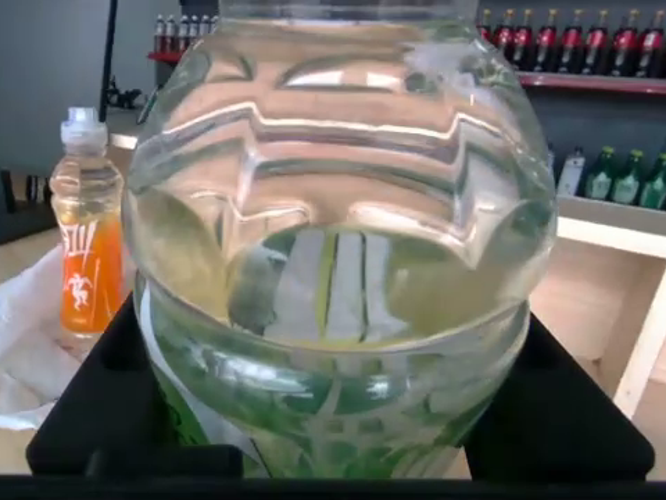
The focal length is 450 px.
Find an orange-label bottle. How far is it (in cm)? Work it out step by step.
Location: (92, 238)
Edge pixels: (65, 274), (123, 274)
Apparent span = 123 − 65 = 58 px
True span ≈ 5.5 cm
Distance = focal length × true span ÷ apparent span = 450 × 5.5 ÷ 58 = 42.7 cm
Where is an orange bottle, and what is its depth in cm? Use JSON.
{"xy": [85, 179], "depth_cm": 41.6}
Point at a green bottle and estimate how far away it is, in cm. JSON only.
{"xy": [629, 175], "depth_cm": 161.4}
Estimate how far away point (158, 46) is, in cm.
223.5
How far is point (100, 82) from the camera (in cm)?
67.4
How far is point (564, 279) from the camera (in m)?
0.510
